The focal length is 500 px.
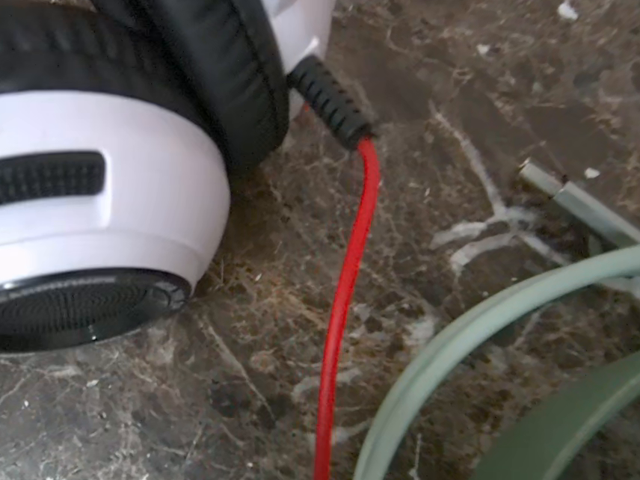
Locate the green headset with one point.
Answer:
[580,431]

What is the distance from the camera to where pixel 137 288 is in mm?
119

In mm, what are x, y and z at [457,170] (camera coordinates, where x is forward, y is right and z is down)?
(193, 45, -21)

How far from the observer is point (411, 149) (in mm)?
194

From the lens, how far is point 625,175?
19.7cm

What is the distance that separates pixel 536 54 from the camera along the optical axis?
205 mm

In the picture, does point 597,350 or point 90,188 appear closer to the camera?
point 90,188

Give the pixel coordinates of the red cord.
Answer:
(342,315)

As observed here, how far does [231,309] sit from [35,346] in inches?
2.63

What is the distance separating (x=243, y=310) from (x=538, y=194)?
0.345ft

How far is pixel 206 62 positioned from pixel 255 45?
11mm

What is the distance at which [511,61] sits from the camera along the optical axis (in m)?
0.20

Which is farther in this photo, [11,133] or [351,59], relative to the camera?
[351,59]

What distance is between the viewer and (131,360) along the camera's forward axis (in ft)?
0.55

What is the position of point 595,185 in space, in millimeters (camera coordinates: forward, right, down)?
(195, 88, -16)

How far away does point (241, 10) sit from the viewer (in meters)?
0.11

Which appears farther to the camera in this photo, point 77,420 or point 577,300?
point 577,300

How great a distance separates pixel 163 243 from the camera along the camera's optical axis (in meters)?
0.12

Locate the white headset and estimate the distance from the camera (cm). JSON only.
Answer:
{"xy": [36, 200], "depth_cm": 9.8}

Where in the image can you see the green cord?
(502, 300)

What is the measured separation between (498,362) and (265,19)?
125 mm
